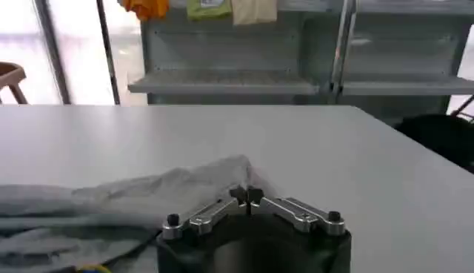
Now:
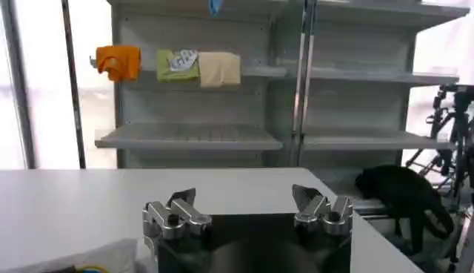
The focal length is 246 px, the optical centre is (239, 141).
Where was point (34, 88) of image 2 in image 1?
[65, 36]
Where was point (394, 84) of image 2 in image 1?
[452, 21]
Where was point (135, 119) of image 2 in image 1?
[164, 64]
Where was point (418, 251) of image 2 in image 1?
hidden
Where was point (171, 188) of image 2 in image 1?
[216, 120]
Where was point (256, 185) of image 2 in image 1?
[304, 119]
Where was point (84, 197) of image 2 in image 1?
[131, 127]
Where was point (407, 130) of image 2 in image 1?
[459, 75]
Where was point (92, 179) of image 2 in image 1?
[136, 112]
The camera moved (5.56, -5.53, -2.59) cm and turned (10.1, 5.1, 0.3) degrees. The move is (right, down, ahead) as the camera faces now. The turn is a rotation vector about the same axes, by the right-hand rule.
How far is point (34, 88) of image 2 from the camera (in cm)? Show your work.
In image 1: (65, 36)
Lens distortion: small
Corrected for the turn = (65, 36) rotated by (-10.1, -5.1, -0.3) degrees = (41, 80)
Disparity in y = 80 - 88 = -8 px, too small to triangulate
Depth ≈ 162.0 cm
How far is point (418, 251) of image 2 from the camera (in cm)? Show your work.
In image 1: hidden, so can't triangulate
Depth ≈ 124.3 cm
